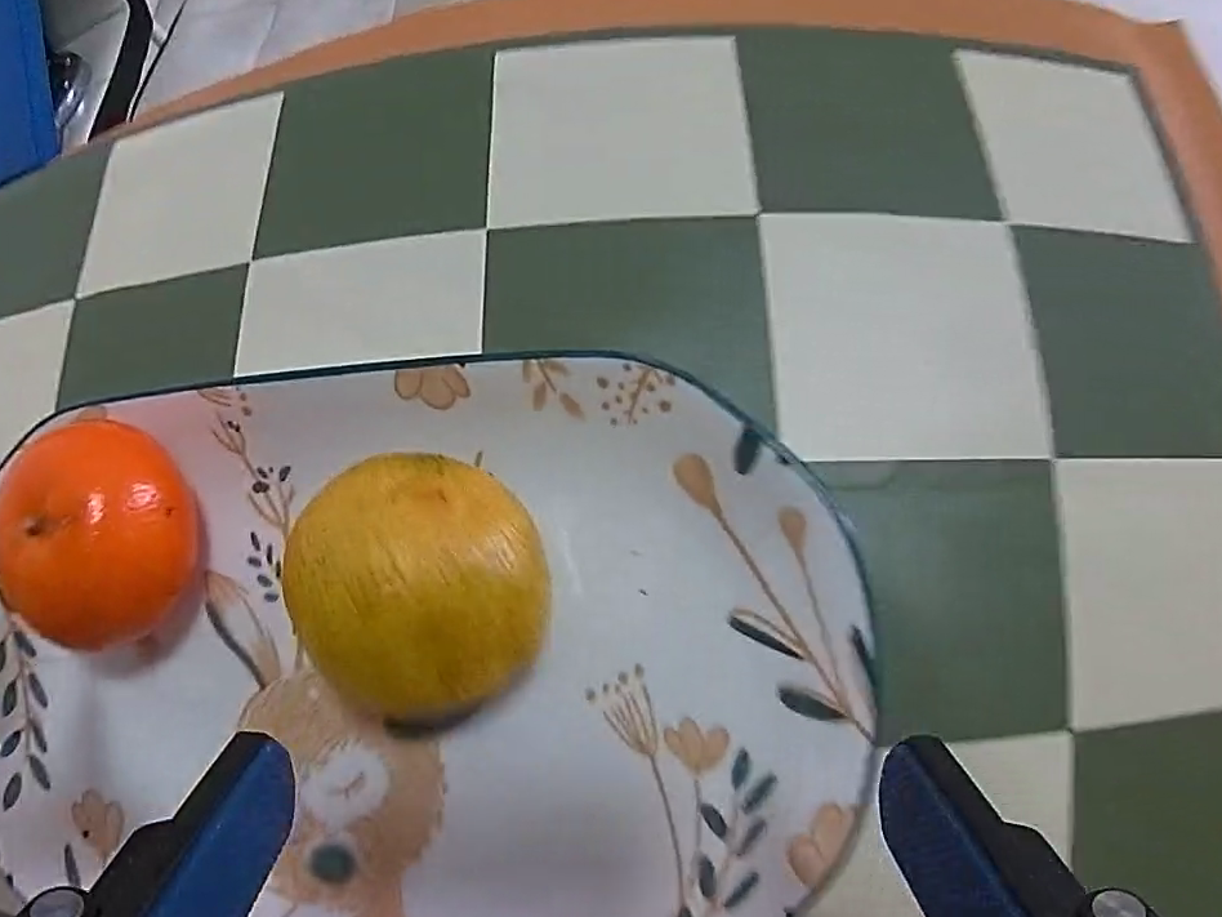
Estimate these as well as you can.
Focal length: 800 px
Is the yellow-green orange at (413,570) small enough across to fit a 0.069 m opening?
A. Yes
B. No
A
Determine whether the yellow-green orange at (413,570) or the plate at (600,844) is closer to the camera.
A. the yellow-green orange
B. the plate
A
